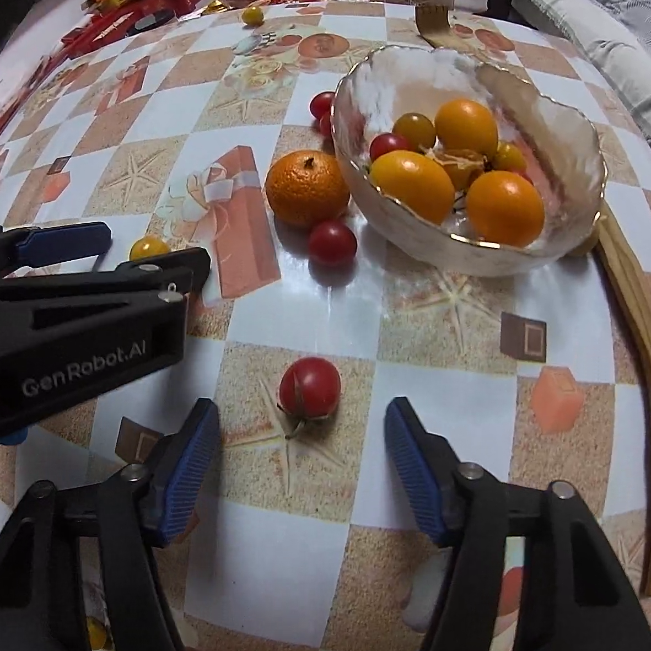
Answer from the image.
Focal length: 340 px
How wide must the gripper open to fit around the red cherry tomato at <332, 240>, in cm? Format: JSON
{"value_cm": 2.0}
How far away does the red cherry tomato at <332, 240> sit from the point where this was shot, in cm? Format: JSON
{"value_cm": 13.3}
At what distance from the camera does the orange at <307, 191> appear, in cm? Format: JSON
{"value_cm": 13.1}
